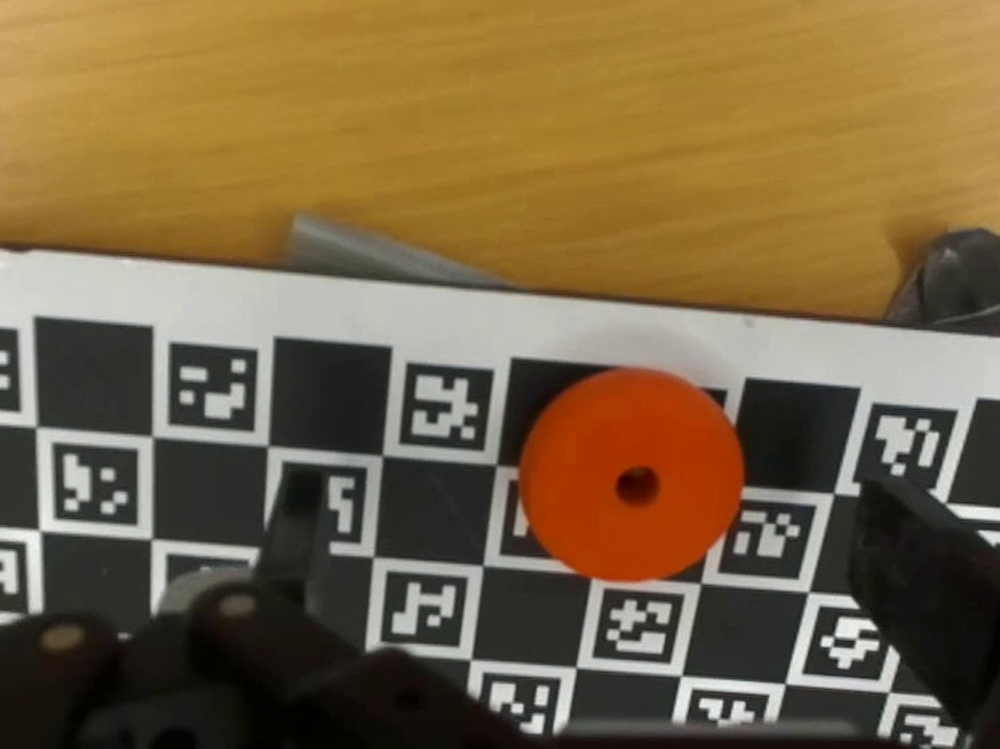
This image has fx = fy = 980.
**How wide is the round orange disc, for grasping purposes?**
37 mm

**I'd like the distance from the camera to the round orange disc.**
159 mm

